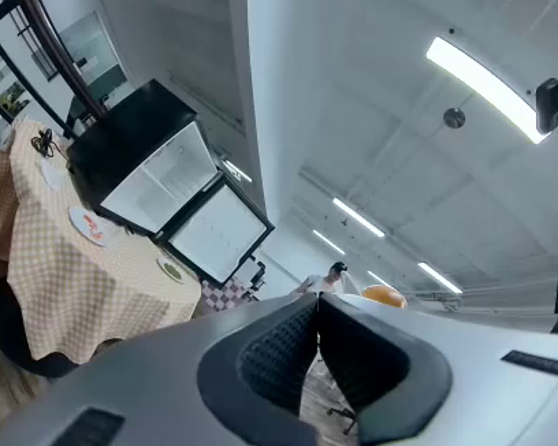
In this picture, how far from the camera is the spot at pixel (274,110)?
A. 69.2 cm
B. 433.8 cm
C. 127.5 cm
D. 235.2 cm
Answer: D
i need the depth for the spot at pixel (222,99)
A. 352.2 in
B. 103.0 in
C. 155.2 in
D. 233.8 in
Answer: C
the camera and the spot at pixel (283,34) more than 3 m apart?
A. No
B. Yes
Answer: A
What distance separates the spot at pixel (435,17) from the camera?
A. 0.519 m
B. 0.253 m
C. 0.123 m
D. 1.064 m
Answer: D
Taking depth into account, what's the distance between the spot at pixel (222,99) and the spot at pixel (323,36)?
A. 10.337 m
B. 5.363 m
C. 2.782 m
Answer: C
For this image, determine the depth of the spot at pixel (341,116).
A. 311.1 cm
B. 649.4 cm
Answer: A
